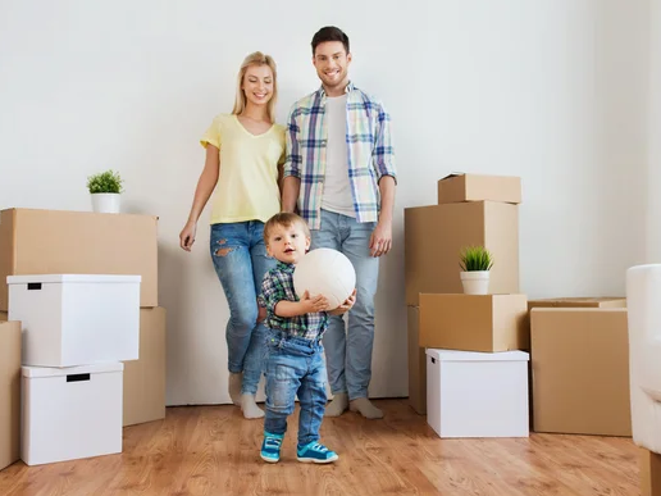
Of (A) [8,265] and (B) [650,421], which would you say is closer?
(B) [650,421]

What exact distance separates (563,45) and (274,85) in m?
1.39

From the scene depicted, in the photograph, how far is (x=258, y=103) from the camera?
9.39ft

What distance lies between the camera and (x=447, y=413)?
7.75ft

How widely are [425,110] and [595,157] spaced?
82cm

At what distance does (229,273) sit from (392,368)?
2.92 ft

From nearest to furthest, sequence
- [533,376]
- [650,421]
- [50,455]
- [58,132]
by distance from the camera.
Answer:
[650,421]
[50,455]
[533,376]
[58,132]

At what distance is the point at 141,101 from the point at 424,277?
4.63 feet

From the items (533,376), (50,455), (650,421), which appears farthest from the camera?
(533,376)

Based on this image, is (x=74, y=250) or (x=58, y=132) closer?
(x=74, y=250)

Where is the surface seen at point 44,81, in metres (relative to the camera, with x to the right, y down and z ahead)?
(-1.20, -0.70, 3.00)

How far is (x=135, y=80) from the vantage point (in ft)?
9.97

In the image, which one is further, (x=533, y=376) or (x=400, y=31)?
(x=400, y=31)

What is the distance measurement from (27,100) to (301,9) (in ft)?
4.03

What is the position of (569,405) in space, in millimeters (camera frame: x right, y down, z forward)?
(812, 536, 2396)

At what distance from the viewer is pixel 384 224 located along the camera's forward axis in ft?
8.84

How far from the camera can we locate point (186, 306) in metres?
3.03

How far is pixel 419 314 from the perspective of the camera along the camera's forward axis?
2.63 meters

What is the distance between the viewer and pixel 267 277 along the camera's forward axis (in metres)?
2.07

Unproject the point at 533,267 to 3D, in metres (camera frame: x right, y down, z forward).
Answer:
(0.93, 0.09, 3.22)

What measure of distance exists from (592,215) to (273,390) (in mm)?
1923

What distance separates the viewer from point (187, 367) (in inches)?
119

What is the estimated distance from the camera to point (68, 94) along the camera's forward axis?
3002 millimetres
